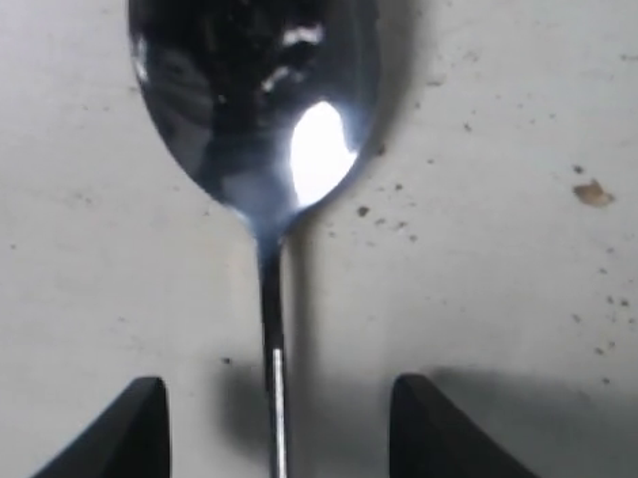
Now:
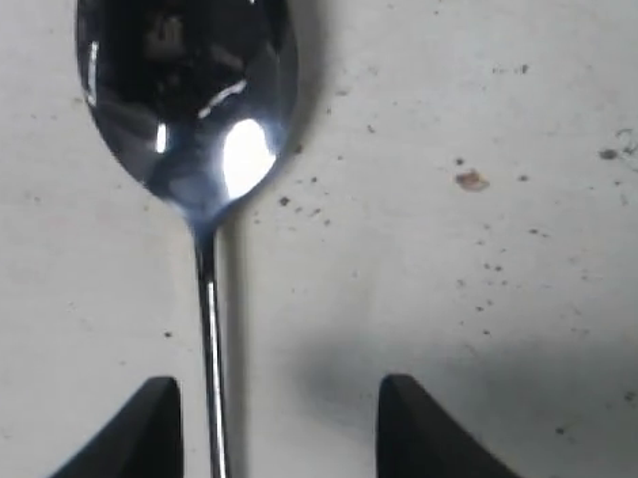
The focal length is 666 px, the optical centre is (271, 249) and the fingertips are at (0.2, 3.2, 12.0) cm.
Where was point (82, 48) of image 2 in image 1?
[134, 24]
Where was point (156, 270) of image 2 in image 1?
[214, 286]
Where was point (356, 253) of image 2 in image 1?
[446, 276]
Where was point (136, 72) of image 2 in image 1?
[193, 49]
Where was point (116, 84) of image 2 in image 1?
[169, 62]
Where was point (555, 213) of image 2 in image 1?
out of view
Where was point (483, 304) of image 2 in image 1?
[605, 347]
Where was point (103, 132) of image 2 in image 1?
[154, 115]
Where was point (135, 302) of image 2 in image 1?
[189, 320]
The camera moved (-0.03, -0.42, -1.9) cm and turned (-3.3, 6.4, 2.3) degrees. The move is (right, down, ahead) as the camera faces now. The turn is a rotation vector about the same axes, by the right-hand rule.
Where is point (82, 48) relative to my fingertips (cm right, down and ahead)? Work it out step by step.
Match in image 1: (134, 24)
Lens distortion: small
With the camera's turn undone = (134, 24) rotated by (3.3, -6.4, -2.3) degrees = (40, -20)
Parallax in y = -20 - 48 = -68 px
Pixels from centre = -20 - 249 = -269 px
Depth = (focal length * move down - pixels from centre * move ahead) / parallax = (666 * (-0.42) - (-269) * (-1.9)) / (-68) = (-279.72 - 511.1) / (-68) = -790.82 / (-68) = 11.6 cm
Right of the camera = (x - centre x) * depth / focal length = (82 - 271) * 11.6 / 666 = -3.3 cm
Down from the camera = (y - centre y) * depth / focal length = (48 - 249) * 11.6 / 666 = -3.5 cm
Offset = (right, down, depth) - fingertips = (-3.3, -3.5, 11.6) - (0.2, 3.2, 12.0) = (-3.5, -6.7, -0.4) cm
Between the fingers? no
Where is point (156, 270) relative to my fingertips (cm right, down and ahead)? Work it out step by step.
Match in image 1: (214, 286)
Lens distortion: small
With the camera's turn undone = (214, 286) rotated by (3.3, -6.4, -2.3) degrees = (139, 252)
Parallax in y = 252 - 270 = -18 px
Pixels from centre = 252 - 249 = 3 px
Depth = (focal length * move down - pixels from centre * move ahead) / parallax = (666 * (-0.42) - 3 * (-1.9)) / (-18) = (-279.72 - (-5.7)) / (-18) = -274.02 / (-18) = 15.2 cm
Right of the camera = (x - centre x) * depth / focal length = (156 - 271) * 15.2 / 666 = -2.6 cm
Down from the camera = (y - centre y) * depth / focal length = (270 - 249) * 15.2 / 666 = 0.5 cm
Offset = (right, down, depth) - fingertips = (-2.6, 0.5, 15.2) - (0.2, 3.2, 12.0) = (-2.8, -2.7, 3.2) cm
Between the fingers? no
